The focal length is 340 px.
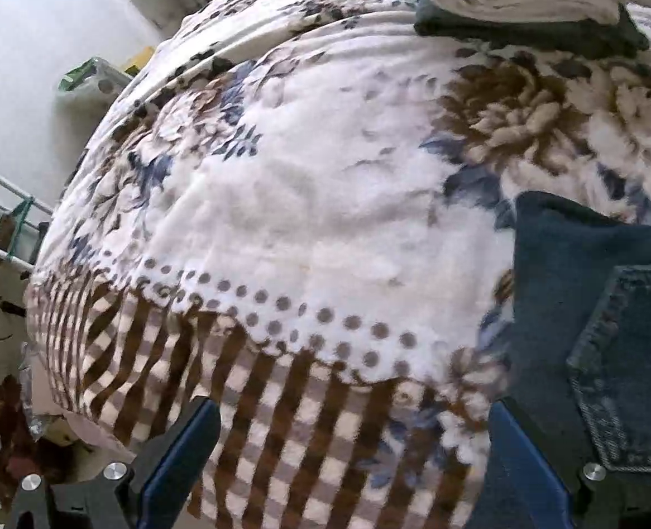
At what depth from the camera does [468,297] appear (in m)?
0.208

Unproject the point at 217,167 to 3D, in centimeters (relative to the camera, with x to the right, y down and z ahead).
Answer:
(-11.8, -10.8, 35.2)

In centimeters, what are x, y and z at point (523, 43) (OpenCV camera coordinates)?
(21.2, -25.8, 27.8)

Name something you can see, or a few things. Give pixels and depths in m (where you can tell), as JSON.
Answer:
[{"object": "green bin", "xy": [88, 75]}, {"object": "bed", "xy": [328, 211], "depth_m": 0.273}]

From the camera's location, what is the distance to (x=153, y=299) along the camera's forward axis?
30.1cm

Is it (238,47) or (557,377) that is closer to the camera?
(557,377)

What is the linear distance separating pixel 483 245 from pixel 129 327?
0.317m

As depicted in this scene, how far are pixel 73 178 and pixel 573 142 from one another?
2.886 feet

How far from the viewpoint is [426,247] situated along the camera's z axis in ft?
0.762

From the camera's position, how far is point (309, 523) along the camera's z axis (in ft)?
0.580

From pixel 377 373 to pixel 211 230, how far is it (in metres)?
0.204

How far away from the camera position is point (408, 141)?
0.276 meters

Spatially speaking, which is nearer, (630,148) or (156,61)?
(630,148)

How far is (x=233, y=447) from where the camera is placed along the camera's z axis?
0.217 m

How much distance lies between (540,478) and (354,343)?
6.37 inches

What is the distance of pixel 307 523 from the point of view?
6.98 inches

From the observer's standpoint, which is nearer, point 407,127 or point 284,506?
point 284,506

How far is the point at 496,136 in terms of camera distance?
250mm
